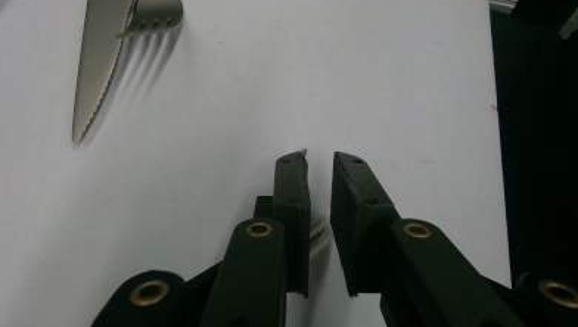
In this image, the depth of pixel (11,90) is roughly 13.6 cm.
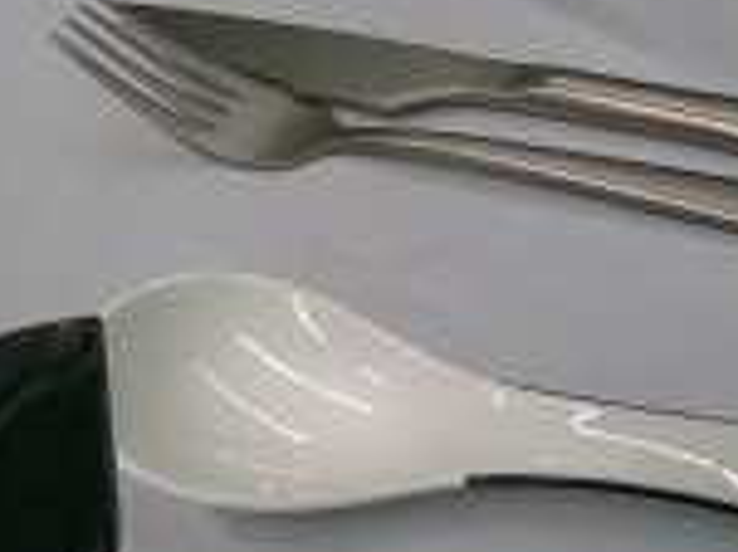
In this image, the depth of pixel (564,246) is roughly 19.7 cm.
